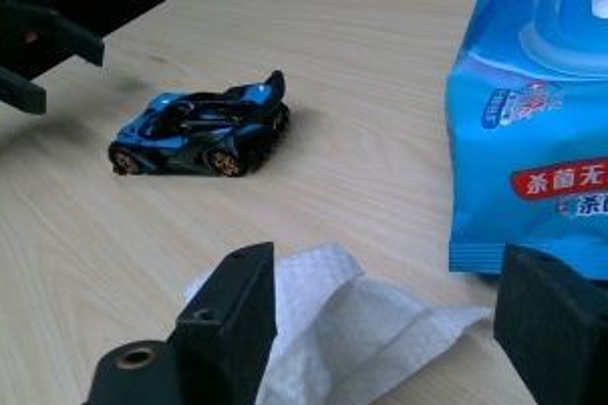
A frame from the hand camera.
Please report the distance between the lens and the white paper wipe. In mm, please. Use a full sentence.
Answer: The white paper wipe lies at roughly 156 millimeters from the camera.
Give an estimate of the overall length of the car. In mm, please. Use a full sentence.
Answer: The estimate for the length of the car is 129 millimeters.
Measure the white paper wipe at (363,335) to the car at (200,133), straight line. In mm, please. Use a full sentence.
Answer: The white paper wipe at (363,335) and the car at (200,133) sit about 183 millimeters from each other.
